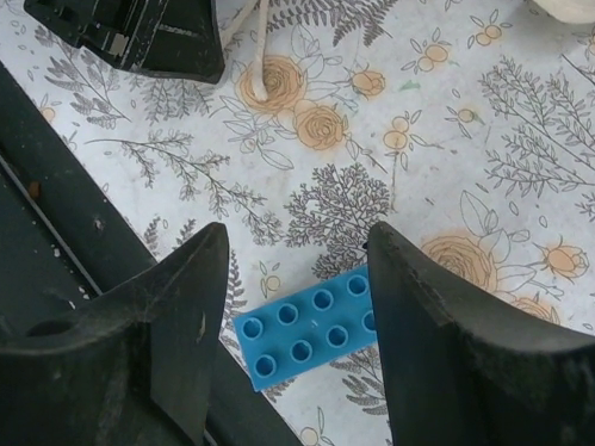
fingertips → the blue toy brick (meters) ... 0.08
